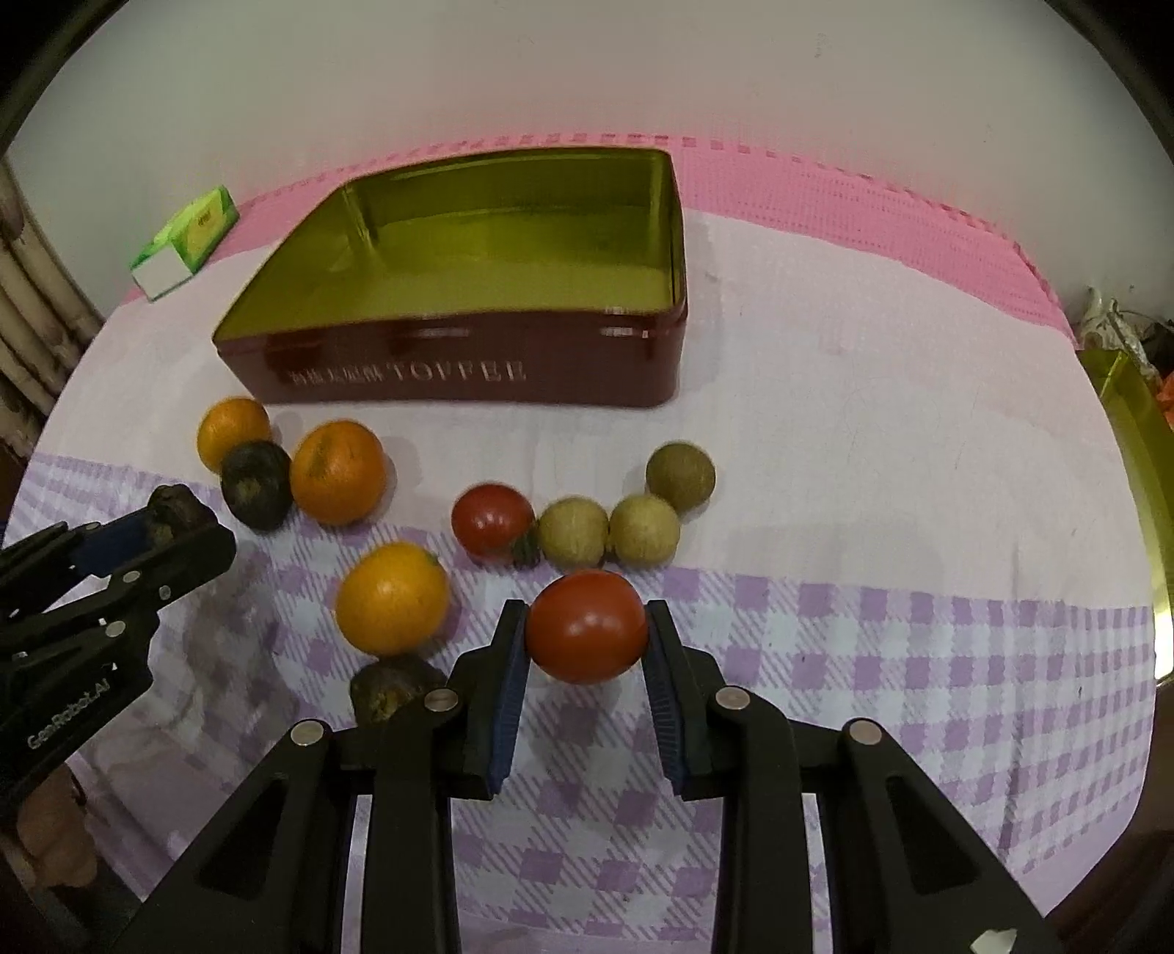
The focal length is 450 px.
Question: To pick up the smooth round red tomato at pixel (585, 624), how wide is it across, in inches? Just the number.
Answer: 1.1

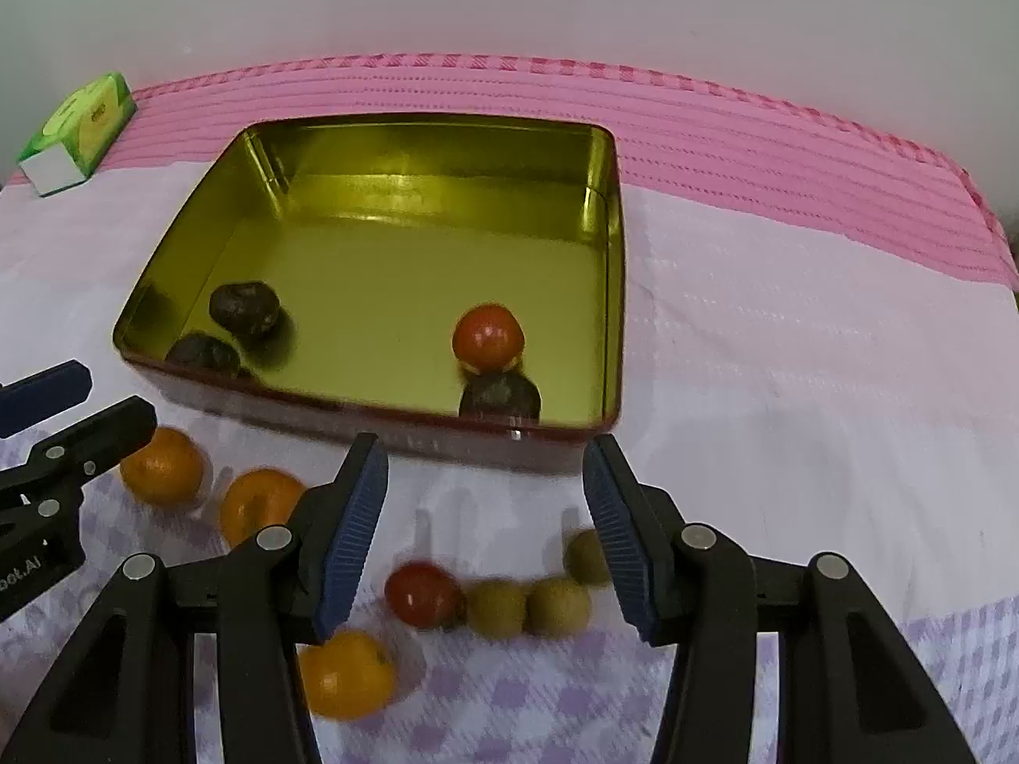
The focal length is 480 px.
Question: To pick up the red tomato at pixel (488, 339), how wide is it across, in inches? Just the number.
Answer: 1.2

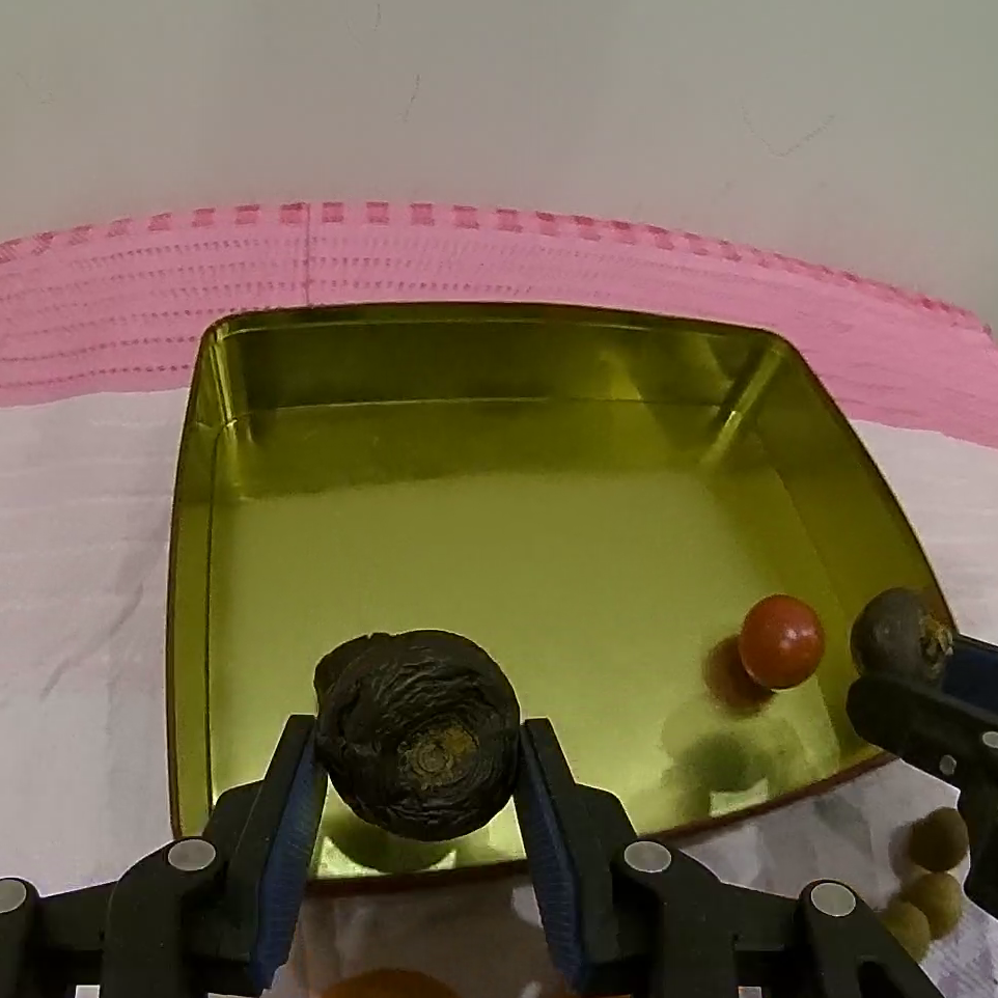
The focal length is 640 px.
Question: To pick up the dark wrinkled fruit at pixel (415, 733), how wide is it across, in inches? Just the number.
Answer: 1.4

